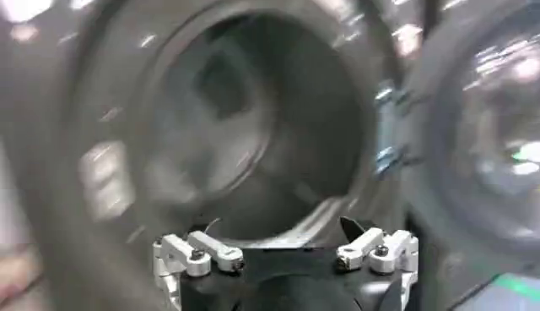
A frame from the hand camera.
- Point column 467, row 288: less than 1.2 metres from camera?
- yes
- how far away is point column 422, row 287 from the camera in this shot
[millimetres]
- 755 millimetres from the camera.
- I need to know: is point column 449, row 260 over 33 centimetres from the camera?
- yes
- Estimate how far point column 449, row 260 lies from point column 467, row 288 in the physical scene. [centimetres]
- My estimate is 17.6 centimetres.
